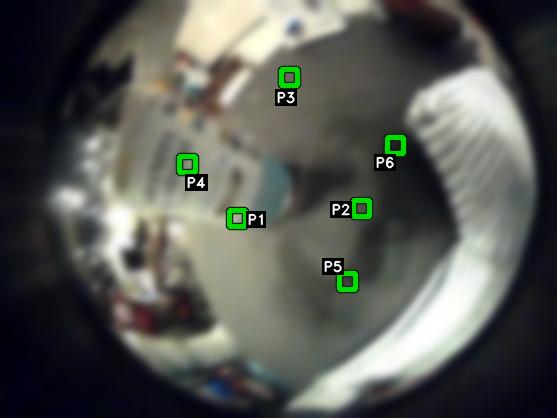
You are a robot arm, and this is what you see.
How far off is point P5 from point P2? 5.7 centimetres
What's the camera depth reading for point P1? 8.3 centimetres
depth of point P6 8.9 centimetres
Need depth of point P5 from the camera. 7.6 centimetres
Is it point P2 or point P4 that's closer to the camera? point P4
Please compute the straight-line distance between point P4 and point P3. 24.1 centimetres
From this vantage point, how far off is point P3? 20.8 centimetres
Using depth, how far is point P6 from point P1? 13.3 centimetres
